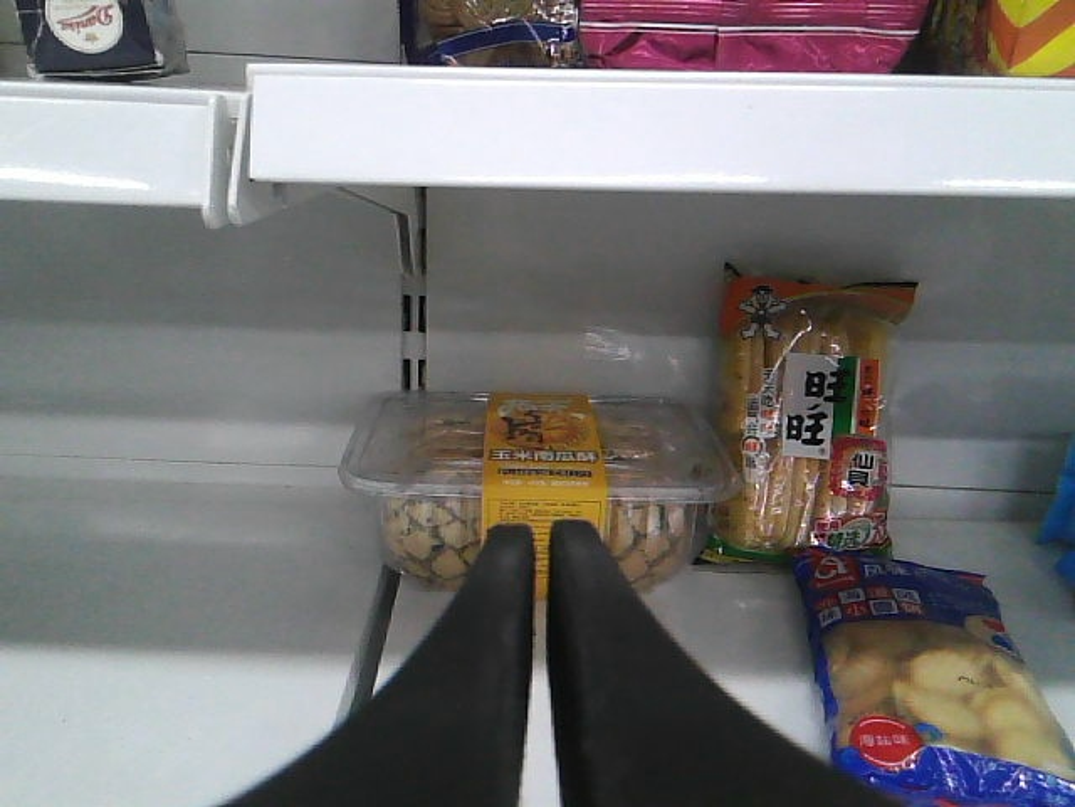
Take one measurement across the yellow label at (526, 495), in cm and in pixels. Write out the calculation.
Physical size ~ 7.1 cm
Opposite edges: (482, 495), (607, 495)
Size in the image = 607 - 482 = 125 px
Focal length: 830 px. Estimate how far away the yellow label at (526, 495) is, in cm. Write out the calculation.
Depth = focal length * physical size / size in the image = 830 * 7.1 / 125 = 47.1 cm
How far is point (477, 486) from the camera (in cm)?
47.9
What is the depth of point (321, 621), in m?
0.503
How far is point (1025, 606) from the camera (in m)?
0.536
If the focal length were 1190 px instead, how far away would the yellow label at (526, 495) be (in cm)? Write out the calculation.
Depth = focal length * physical size / size in the image = 1190 * 7.1 / 125 = 67.6 cm
